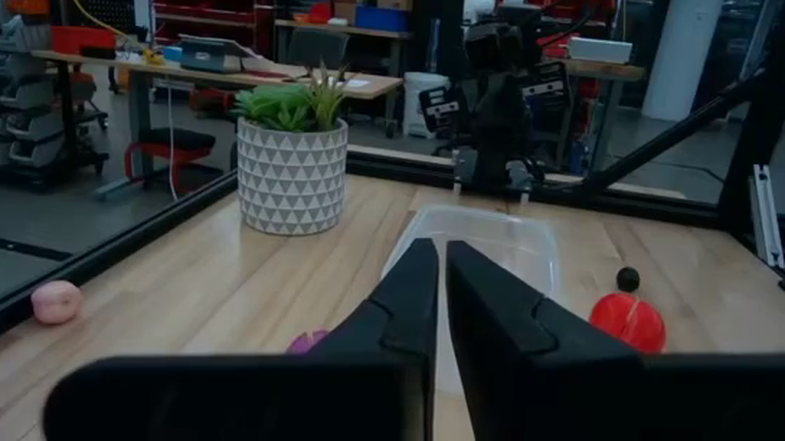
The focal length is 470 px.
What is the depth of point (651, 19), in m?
4.947
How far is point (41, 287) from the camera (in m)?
0.372
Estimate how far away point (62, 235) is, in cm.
229.0
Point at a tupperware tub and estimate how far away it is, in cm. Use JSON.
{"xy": [516, 239], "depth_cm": 45.1}
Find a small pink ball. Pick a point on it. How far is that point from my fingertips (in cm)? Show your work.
Where the fingertips would meet: at (442, 267), depth ≈ 11.0 cm
Small pink ball: at (55, 297), depth ≈ 36.8 cm
Forward = object depth − fingertip depth = 36.8 − 11.0 = 25.8 cm
Right of the fingertips ≈ -28.5 cm
Down from the fingertips ≈ 7.0 cm
Distance = √(forward² + right² + down²) = √(25.8² + (-28.5)² + 7.0²) = 39.1 cm
